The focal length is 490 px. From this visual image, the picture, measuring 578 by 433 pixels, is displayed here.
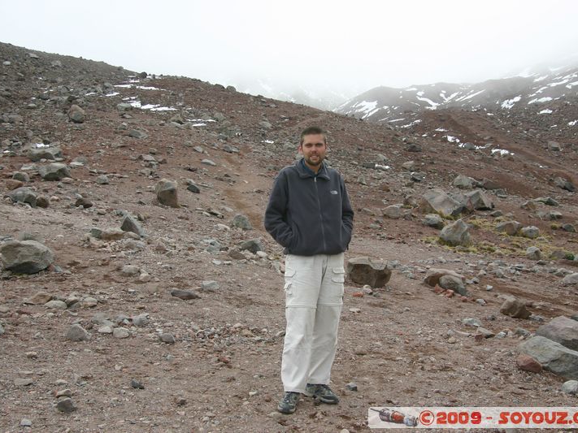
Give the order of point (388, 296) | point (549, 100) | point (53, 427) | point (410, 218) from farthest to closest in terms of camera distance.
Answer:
1. point (549, 100)
2. point (410, 218)
3. point (388, 296)
4. point (53, 427)

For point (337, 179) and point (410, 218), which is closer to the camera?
point (337, 179)

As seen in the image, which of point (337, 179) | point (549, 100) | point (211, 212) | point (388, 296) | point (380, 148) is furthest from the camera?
point (549, 100)

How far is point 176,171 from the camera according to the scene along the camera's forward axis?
17.7m

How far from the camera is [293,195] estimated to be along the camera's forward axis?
15.0ft

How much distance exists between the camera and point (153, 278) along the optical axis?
25.5 feet

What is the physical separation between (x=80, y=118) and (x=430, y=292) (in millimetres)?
18444

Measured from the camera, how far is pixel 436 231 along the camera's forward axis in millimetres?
16533

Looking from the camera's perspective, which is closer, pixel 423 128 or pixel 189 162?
pixel 189 162

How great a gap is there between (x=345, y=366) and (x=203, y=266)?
3.87 metres

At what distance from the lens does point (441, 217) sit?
716 inches

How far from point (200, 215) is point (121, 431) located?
31.0 ft

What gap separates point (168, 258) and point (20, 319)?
3009 mm

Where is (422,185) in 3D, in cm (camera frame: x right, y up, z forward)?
(614, 142, 2237)

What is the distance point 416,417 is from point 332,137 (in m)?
23.4

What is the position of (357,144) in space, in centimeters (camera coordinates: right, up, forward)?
(379, 402, 2696)

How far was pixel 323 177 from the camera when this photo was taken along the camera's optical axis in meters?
4.60

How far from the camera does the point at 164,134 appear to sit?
21.9 m

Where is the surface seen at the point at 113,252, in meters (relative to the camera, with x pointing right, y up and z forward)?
(-3.13, -0.64, 8.70)

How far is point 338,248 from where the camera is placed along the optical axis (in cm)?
449

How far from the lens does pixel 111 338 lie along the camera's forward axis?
5880 mm

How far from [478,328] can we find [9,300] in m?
6.74

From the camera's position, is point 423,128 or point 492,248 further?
point 423,128
